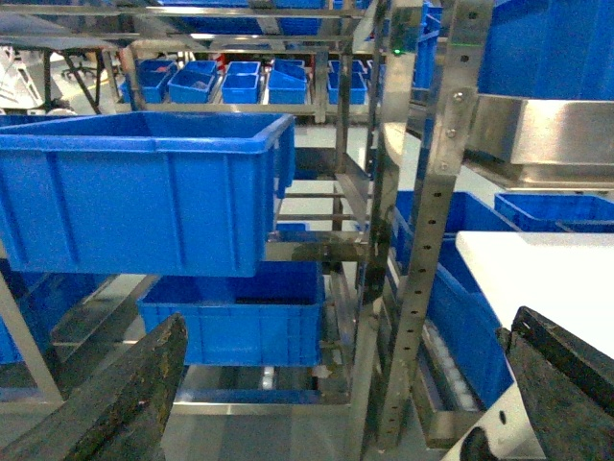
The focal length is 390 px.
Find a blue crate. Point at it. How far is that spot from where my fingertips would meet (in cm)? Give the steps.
Where the fingertips would meet: pixel (350, 327), depth ≈ 10.0 cm
Blue crate: pixel (259, 321), depth ≈ 87.4 cm
Ahead = object depth - fingertip depth = 87.4 - 10.0 = 77.4 cm
Right of the fingertips ≈ -13.8 cm
Down from the fingertips ≈ 16.2 cm
Straight-line distance = √(ahead² + right² + down²) = √(77.4² + (-13.8)² + 16.2²) = 80.3 cm
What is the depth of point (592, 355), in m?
0.078
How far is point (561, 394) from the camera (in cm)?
8.3
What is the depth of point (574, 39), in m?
0.455
